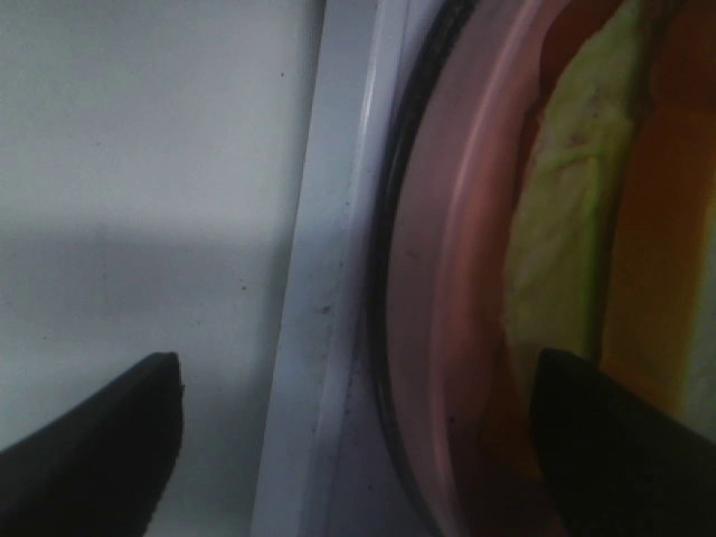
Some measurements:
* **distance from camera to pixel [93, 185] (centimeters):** 14.8
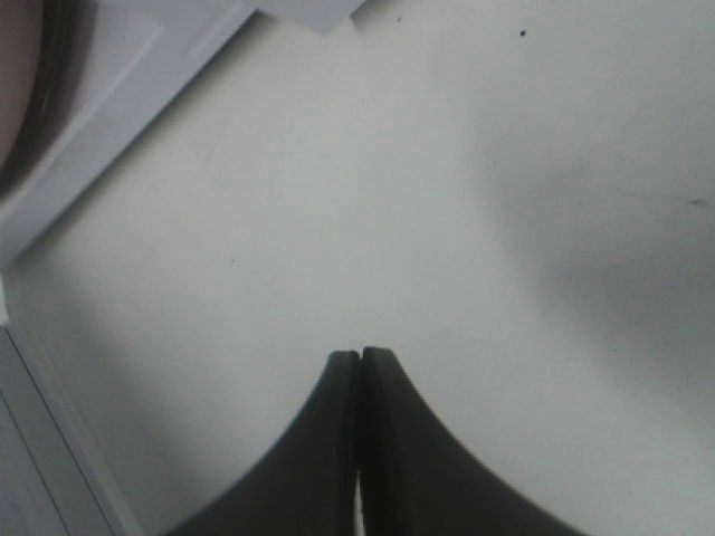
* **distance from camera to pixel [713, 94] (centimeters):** 15.2
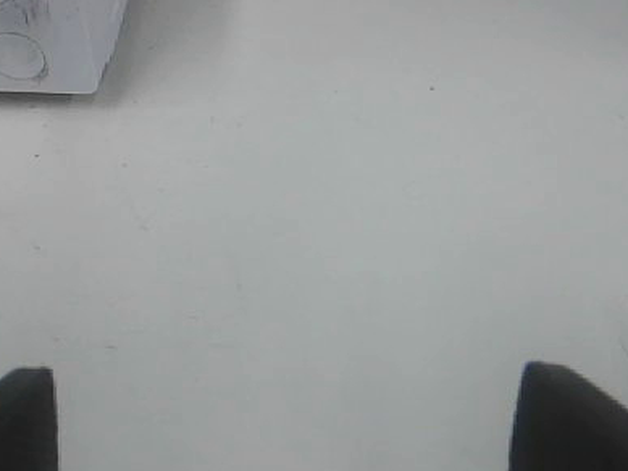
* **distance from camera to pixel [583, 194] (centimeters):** 49.6
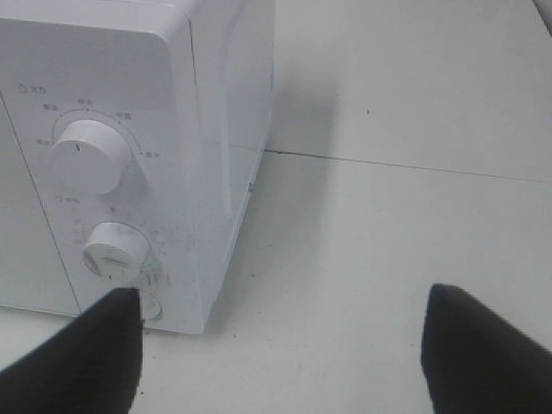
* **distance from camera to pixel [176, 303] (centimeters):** 36.9
